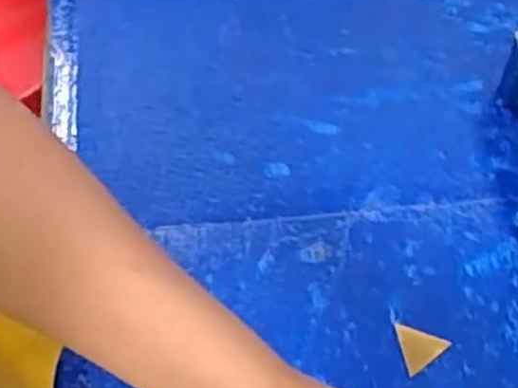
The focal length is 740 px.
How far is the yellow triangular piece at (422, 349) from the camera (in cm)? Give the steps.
Endpoints: (397, 343), (451, 343)
Physical span: about 3.7 cm
Span in pixels = 451 - 397 = 54 px
Distance from the camera = focal length * physical span / span in pixels = 740 * 3.7 / 54 = 50.7 cm
